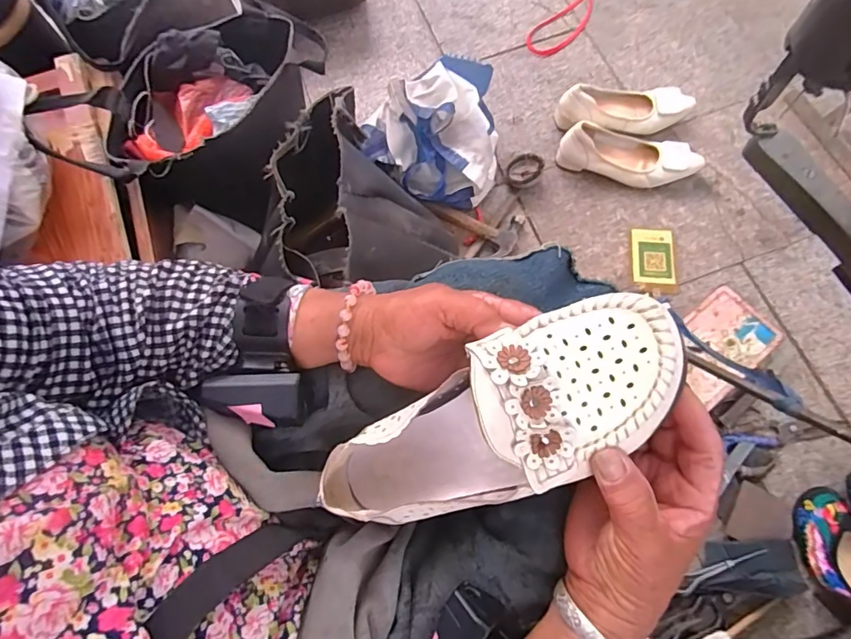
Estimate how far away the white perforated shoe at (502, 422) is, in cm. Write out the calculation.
Opposite edges: (319, 484), (684, 354)
Physical size across the line of sight: about 22.2 cm
Size in pixels = sqrt((684 - 319)^2 + (484 - 354)^2) = 387 px
Focal length: about 480 px
Distance from the camera = focal length * physical size / size in pixels = 480 * 22.2 / 387 = 27.5 cm
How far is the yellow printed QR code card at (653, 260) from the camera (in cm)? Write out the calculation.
Opposite edges: (653, 229), (653, 284)
Physical size across the line of sight: about 9.3 cm
Size in pixels = 284 - 229 = 55 px
Distance from the camera = focal length * physical size / size in pixels = 480 * 9.3 / 55 = 81.2 cm
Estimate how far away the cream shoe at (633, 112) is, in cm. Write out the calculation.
Opposite edges: (556, 106), (690, 111)
Physical size across the line of sight: about 24.1 cm
Size in pixels = sqrt((690 - 556)^2 + (111 - 106)^2) = 134 px
Distance from the camera = focal length * physical size / size in pixels = 480 * 24.1 / 134 = 86.3 cm
